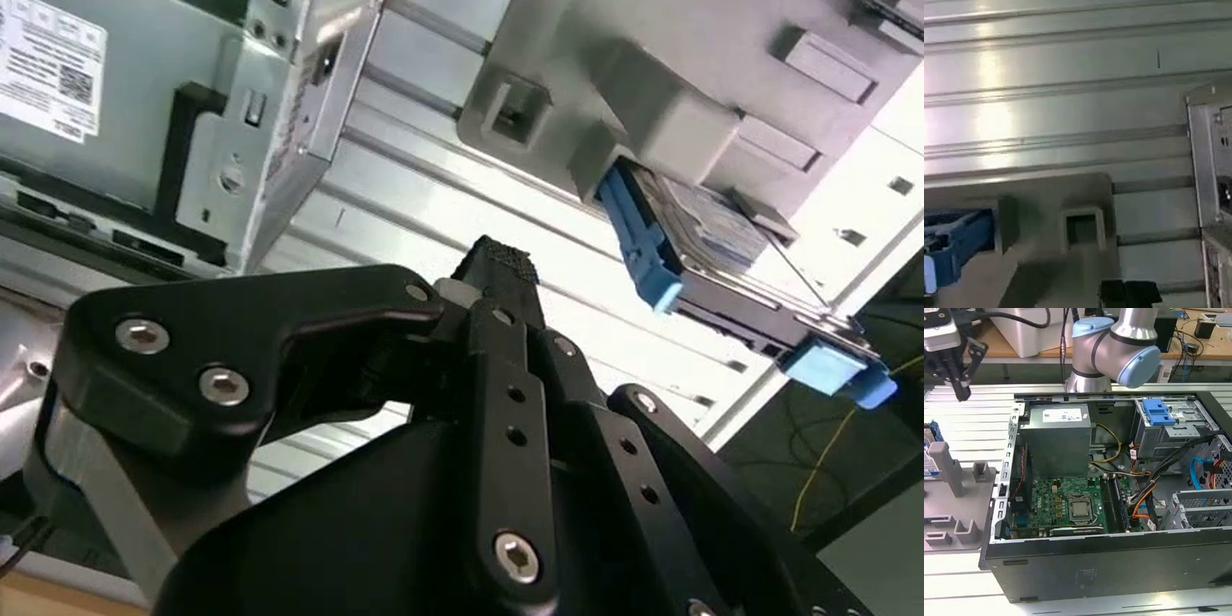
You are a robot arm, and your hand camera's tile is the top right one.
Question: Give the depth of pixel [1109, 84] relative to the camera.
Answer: The distance between the lens and pixel [1109, 84] is 37.6 centimetres.

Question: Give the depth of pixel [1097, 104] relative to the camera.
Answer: The distance between the lens and pixel [1097, 104] is 37.6 centimetres.

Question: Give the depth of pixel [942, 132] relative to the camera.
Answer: The distance between the lens and pixel [942, 132] is 38.0 centimetres.

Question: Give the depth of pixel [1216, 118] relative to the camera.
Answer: The distance between the lens and pixel [1216, 118] is 33.8 centimetres.

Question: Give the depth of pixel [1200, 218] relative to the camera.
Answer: The distance between the lens and pixel [1200, 218] is 36.9 centimetres.

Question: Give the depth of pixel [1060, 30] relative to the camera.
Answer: The distance between the lens and pixel [1060, 30] is 37.5 centimetres.

